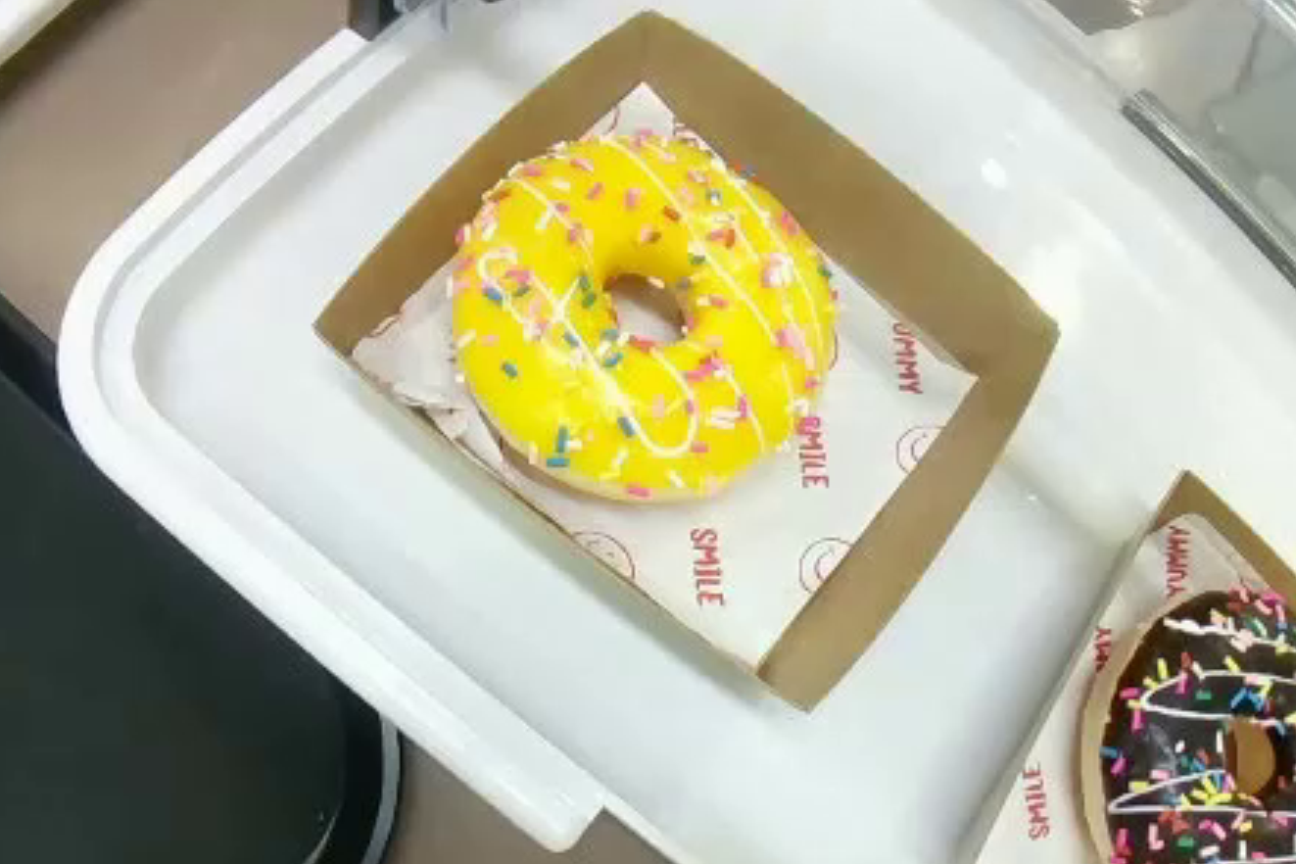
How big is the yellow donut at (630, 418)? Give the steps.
True size ~ 8.8 cm
Edge pixels: (529, 162), (748, 464)
Size in pixels = sqrt((748 - 529)**2 + (464 - 162)**2) = 373 px
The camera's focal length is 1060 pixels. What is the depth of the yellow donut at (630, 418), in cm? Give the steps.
Distance from the camera = focal length * true size / size in pixels = 1060 * 8.8 / 373 = 25.0 cm
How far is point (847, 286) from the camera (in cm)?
27.5
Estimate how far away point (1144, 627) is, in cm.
25.5
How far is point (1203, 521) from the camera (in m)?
0.262
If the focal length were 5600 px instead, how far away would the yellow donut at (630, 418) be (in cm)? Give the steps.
Distance from the camera = focal length * true size / size in pixels = 5600 * 8.8 / 373 = 132.1 cm
